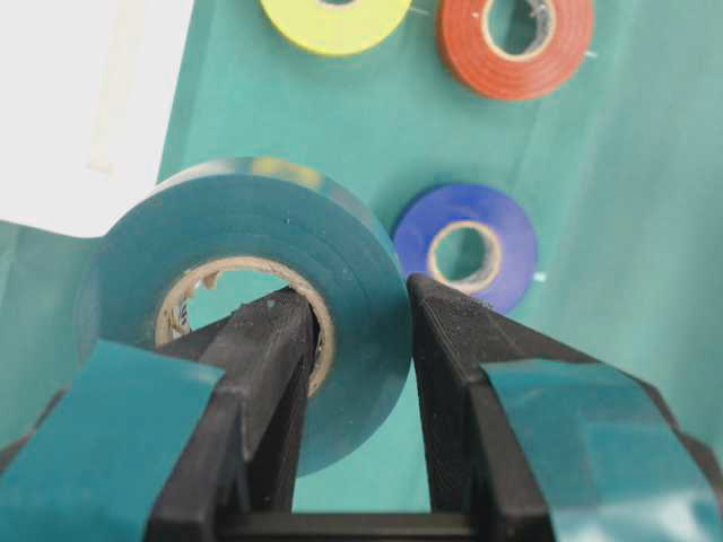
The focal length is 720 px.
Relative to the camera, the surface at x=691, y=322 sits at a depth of 0.410 m.
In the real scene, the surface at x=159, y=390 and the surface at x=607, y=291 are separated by 0.360 m, point to point.
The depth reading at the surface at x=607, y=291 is 0.400 m.
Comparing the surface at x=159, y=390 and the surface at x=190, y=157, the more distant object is the surface at x=190, y=157.
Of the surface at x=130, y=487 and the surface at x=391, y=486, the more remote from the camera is the surface at x=391, y=486.
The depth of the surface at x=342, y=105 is 0.367 m.
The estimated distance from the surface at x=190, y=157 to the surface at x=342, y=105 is 0.082 m.
